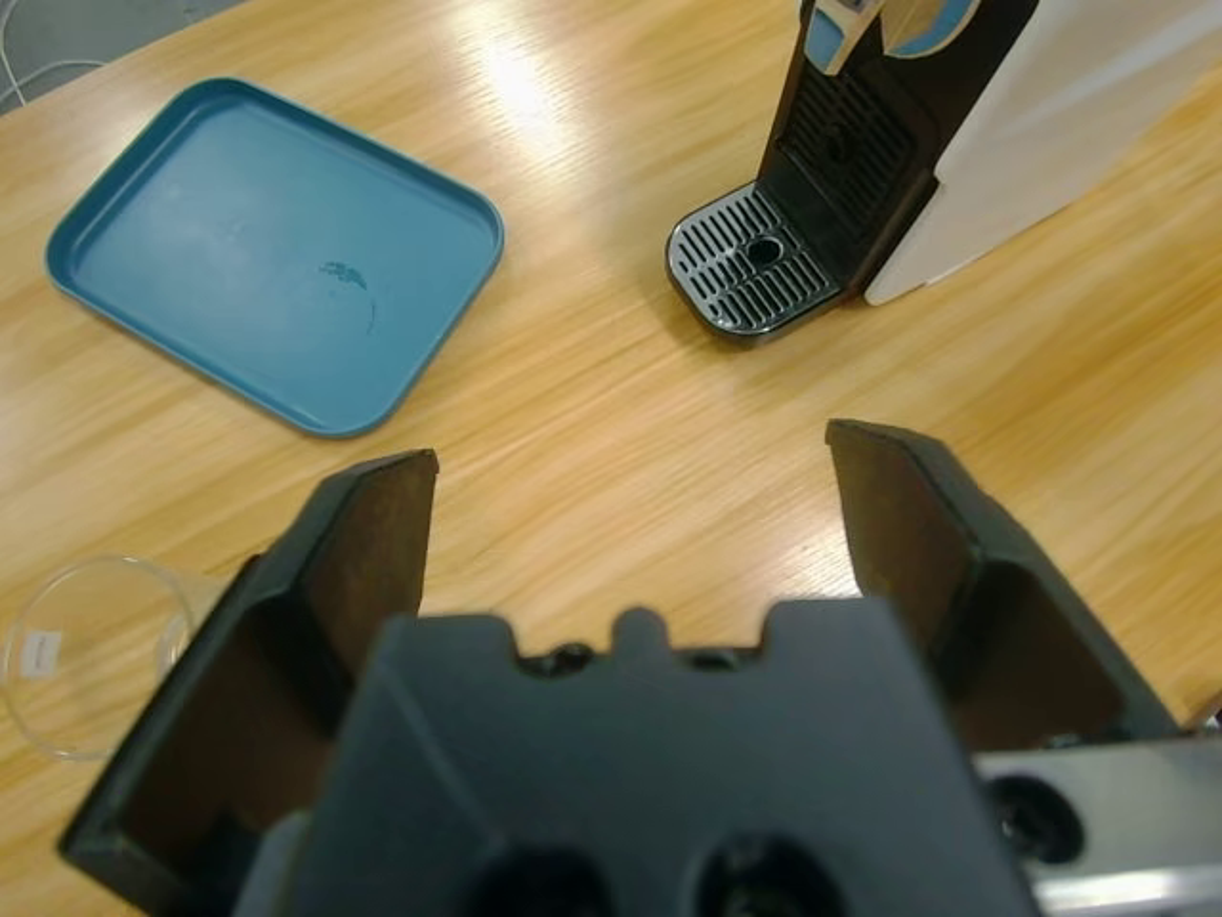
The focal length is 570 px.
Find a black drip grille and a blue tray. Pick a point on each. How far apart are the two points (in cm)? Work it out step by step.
Black drip grille: at (739, 266), depth ≈ 31.2 cm
Blue tray: at (294, 258), depth ≈ 33.1 cm
Offset across the image ≈ 25.7 cm
Depth offset = 33.1 - 31.2 = 1.9 cm
Total distance = √(offset across the image² + depth offset²) = √(25.7² + 1.9²) = 25.8 cm
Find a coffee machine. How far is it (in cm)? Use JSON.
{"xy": [940, 125], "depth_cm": 20.8}
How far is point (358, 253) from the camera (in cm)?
33.2
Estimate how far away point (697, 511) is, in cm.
30.2
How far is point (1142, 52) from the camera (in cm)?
20.7
